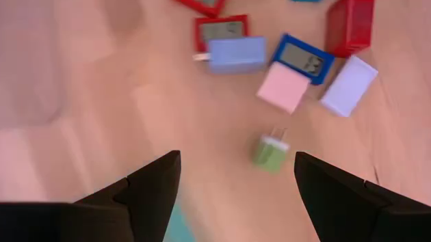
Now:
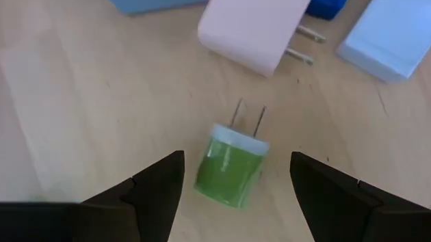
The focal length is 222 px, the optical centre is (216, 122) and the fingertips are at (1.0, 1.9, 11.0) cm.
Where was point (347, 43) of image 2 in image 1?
[323, 100]
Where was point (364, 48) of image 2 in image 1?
[330, 103]
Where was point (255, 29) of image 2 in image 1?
[285, 94]
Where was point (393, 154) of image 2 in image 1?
[340, 148]
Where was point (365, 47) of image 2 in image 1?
[330, 103]
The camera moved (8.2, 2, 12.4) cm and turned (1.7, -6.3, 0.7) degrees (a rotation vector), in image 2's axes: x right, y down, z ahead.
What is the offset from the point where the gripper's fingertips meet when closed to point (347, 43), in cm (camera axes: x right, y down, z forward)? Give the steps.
In image 1: (323, 100)
Lens distortion: small
With the camera's turn undone = (323, 100) rotated by (-1.7, 6.3, -0.7) degrees = (354, 104)
Shift in y = 104 − 43 = 61 px
Pixels from centre = 104 − 122 = -18 px
Depth = (focal length × move down − pixels from centre × move ahead) ÷ shift = (222 × 2 − (-18) × 12.4) ÷ 61 = (444 − (-223.2)) ÷ 61 = 667.2 ÷ 61 = 10.9 cm
Right of the camera = (x − centre x) × depth ÷ focal length = (347 − 216) × 10.9 ÷ 222 = 6.4 cm
Down from the camera = (y − centre y) × depth ÷ focal length = (43 − 122) × 10.9 ÷ 222 = -3.9 cm
From the fingertips = (right, down, depth) − fingertips = (6.4, -3.9, 10.9) − (1.0, 1.9, 11.0) = (5.4, -5.8, -0.1) cm
Is that point where the fingertips would close? no
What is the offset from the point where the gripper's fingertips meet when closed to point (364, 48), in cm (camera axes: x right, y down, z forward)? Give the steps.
In image 1: (330, 103)
Lens distortion: small
With the camera's turn undone = (330, 103) rotated by (-1.7, 6.3, -0.7) degrees = (362, 107)
Shift in y = 107 − 48 = 59 px
Pixels from centre = 107 − 122 = -15 px
Depth = (focal length × move down − pixels from centre × move ahead) ÷ shift = (222 × 2 − (-15) × 12.4) ÷ 59 = (444 − (-186)) ÷ 59 = 630 ÷ 59 = 10.7 cm
Right of the camera ≈ 7.3 cm
Down from the camera ≈ -3.6 cm
From the fingertips = (right, down, depth) − fingertips = (7.3, -3.6, 10.7) − (1.0, 1.9, 11.0) = (6.3, -5.5, -0.3) cm
Is that point where the fingertips would close? no
